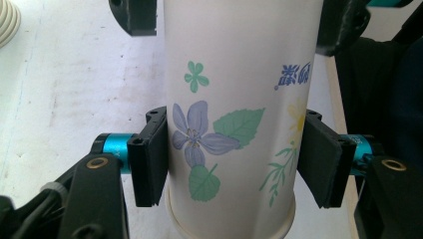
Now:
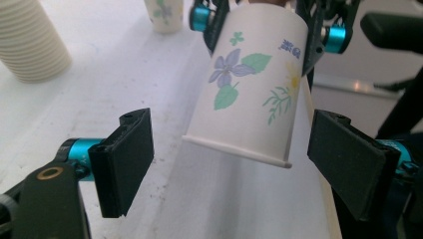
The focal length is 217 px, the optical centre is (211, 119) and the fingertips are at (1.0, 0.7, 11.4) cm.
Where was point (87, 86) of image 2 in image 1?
[51, 46]
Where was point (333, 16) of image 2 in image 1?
out of view
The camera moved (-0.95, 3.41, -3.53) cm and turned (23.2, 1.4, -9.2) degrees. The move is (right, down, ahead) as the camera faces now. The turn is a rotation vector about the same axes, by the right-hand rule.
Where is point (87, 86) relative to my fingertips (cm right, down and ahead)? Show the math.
Match in image 1: (51, 46)
Lens distortion: small
Without the rotation = (51, 46) rotated by (-23.2, -1.4, 9.2) degrees = (61, 112)
Shift in x = 61 − 87 = -26 px
Pixels from centre = 61 − 211 = -150 px
Depth = (focal length × move right − pixels from centre × move ahead) / shift = (217 × (-0.95) − (-150) × (-3.53)) / (-26) = (-206.15 − 529.5) / (-26) = -735.65 / (-26) = 28.3 cm
Right of the camera ≈ -16.3 cm
Down from the camera ≈ -4.4 cm
From the fingertips = (right, down, depth) − fingertips = (-16.3, -4.4, 28.3) − (1.0, 0.7, 11.4) = (-17.3, -5.1, 16.9) cm
Between the fingers? no
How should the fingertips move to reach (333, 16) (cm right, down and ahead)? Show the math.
Match in image 1: out of view, so can't triangulate
Depth by eye ≈ 13.4 cm
Right of the camera = (x − centre x) × depth / focal length = (333 − 211) × 13.4 / 217 = 7.5 cm
Down from the camera = (y − centre y) × depth / focal length = (16 − 119) × 13.4 / 217 = -6.4 cm
From the fingertips = (right, down, depth) − fingertips = (7.5, -6.4, 13.4) − (1.0, 0.7, 11.4) = (6.5, -7.1, 2.0) cm
Between the fingers? no
